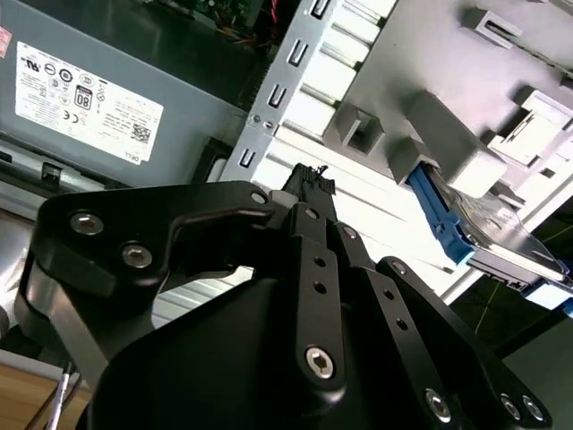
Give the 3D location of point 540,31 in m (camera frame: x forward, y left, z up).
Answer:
(0.292, -0.213, 0.151)

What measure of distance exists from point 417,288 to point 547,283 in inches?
8.01

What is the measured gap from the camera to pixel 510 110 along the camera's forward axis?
330mm

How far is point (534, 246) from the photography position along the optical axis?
0.276 meters

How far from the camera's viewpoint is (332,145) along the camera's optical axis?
0.363 m

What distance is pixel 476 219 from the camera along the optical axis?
0.876 feet

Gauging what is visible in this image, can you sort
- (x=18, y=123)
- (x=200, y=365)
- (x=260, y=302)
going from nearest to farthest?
(x=200, y=365), (x=260, y=302), (x=18, y=123)

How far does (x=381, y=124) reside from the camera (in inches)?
13.66

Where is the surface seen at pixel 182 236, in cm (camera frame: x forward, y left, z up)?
(9.1, 2.6, -0.6)

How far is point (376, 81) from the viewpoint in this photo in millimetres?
325

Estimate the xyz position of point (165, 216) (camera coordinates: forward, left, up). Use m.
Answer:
(0.086, 0.029, -0.001)

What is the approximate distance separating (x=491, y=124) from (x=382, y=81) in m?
0.115

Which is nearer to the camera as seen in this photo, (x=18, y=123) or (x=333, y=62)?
(x=18, y=123)

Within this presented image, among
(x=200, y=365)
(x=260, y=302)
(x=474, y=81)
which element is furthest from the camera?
(x=474, y=81)

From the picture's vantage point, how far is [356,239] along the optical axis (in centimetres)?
12.6

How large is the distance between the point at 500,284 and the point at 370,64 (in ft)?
4.974

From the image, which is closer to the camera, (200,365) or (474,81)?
(200,365)

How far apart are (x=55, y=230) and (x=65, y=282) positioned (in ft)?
0.035

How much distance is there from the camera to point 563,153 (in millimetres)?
360

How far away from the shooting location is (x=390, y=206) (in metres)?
0.406

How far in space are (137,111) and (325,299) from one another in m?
0.166

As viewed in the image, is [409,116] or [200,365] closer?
[200,365]

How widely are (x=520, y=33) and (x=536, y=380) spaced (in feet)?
5.920
